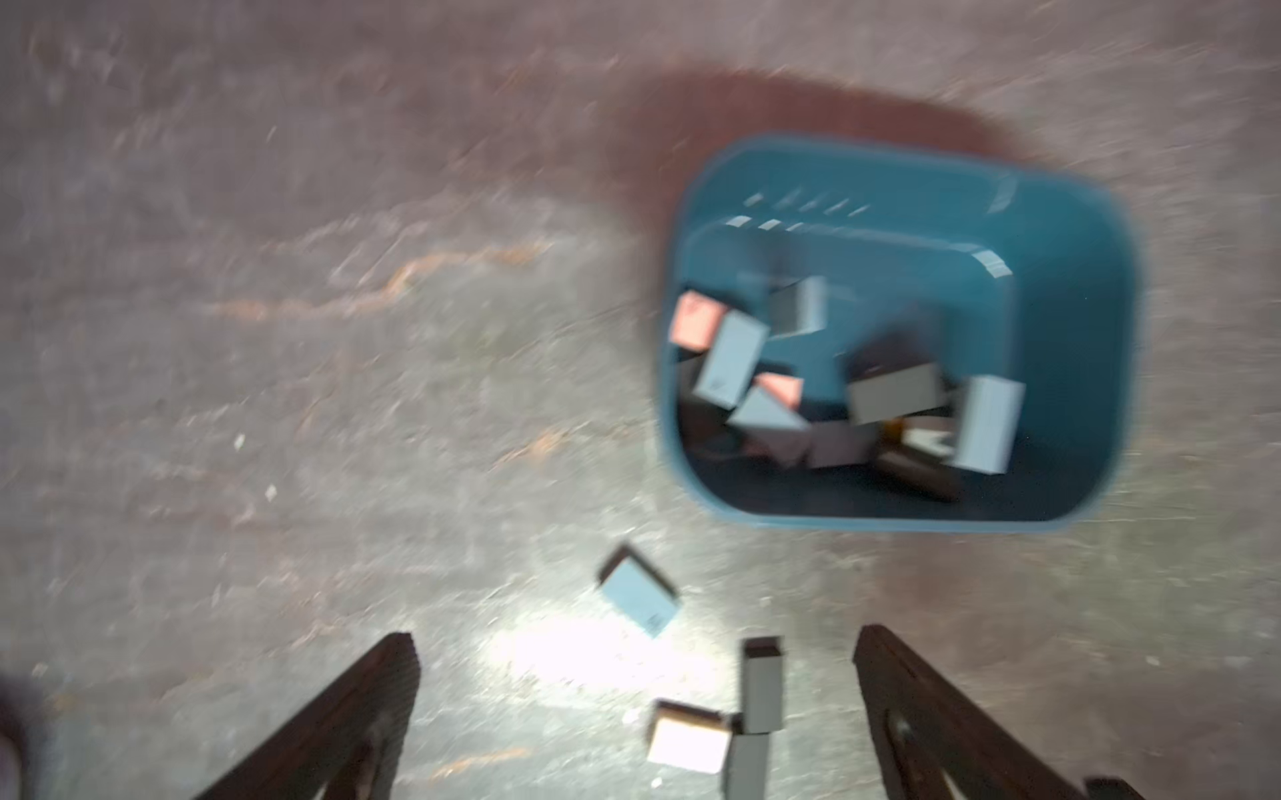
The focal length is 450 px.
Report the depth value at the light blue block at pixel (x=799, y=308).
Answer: 227 mm
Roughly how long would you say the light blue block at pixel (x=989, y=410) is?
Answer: 46 mm
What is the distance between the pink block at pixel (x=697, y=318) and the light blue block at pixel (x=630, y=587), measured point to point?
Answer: 147 mm
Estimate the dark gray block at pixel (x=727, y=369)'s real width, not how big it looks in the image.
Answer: 27 mm
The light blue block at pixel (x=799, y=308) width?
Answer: 25 mm
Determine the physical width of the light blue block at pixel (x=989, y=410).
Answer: 31 mm
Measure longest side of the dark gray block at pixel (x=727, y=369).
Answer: 49 mm
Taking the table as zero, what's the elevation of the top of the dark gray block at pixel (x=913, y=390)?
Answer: 37 mm
